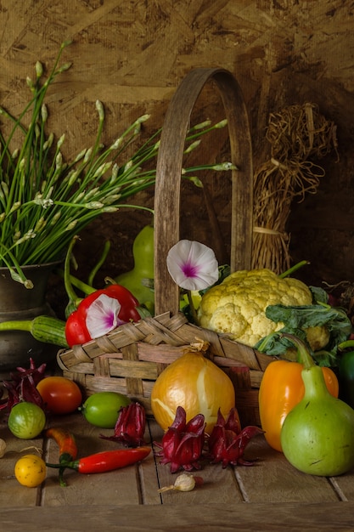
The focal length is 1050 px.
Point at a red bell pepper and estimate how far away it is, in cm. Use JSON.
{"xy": [101, 314], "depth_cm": 115.1}
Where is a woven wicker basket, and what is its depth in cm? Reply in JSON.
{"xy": [170, 325], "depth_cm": 110.1}
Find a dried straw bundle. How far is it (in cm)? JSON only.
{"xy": [286, 178], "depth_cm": 135.7}
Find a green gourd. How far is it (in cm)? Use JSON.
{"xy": [141, 268], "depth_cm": 136.2}
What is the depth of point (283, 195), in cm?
137.0
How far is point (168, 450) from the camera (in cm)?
102.7
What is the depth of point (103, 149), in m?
1.414
